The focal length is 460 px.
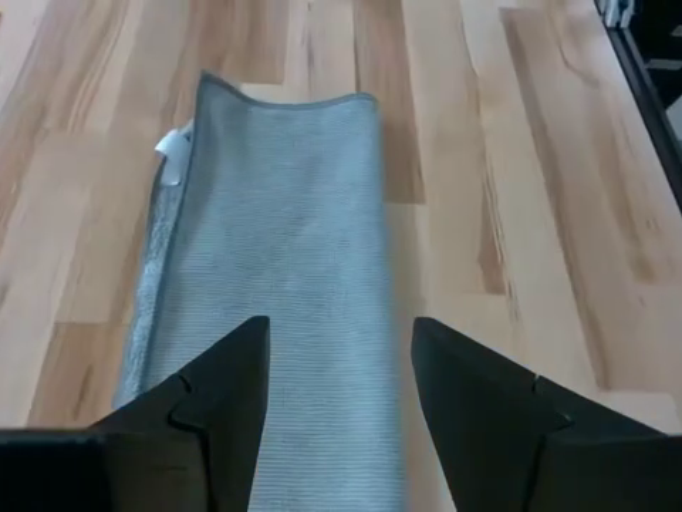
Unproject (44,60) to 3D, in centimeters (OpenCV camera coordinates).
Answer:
(-22.5, -14.9, 33.2)

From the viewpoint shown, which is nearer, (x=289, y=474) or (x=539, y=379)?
(x=539, y=379)

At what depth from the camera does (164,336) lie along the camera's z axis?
0.25 m

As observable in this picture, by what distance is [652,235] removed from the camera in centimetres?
32.7

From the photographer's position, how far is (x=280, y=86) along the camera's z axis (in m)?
0.35

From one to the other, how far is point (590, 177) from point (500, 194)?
0.240 ft

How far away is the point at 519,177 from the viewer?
33.6 centimetres

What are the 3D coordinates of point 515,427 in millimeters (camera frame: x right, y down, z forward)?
(24, 24, 67)

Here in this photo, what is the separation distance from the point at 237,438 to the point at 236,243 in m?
0.22

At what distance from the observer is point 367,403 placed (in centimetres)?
24.8

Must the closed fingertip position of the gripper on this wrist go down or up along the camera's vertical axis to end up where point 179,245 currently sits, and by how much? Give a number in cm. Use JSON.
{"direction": "up", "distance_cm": 2.7}

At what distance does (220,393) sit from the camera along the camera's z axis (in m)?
0.07

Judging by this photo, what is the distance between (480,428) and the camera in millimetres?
76

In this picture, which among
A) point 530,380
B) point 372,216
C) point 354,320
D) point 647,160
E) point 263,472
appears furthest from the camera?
point 647,160

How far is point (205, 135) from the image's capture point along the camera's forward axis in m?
0.31

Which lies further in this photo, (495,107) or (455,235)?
(495,107)

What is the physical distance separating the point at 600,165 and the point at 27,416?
40.1 cm

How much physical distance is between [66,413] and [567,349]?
0.920ft

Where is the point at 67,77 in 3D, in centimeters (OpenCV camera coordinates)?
(-20.4, -13.3, 32.7)

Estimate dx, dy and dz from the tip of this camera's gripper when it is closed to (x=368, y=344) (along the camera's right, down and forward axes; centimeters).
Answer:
(1.3, 3.0, 15.4)

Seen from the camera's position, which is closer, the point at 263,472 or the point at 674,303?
the point at 263,472

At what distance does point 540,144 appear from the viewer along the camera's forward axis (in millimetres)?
354

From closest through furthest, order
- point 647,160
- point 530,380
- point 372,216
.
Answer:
1. point 530,380
2. point 372,216
3. point 647,160

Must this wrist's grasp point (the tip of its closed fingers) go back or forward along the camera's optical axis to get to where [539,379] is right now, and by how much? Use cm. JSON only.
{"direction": "back", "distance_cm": 3.3}

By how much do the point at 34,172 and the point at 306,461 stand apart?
24.9 cm

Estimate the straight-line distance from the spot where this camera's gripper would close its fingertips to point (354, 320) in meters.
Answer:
0.16

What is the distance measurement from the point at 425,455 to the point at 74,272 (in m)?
0.22
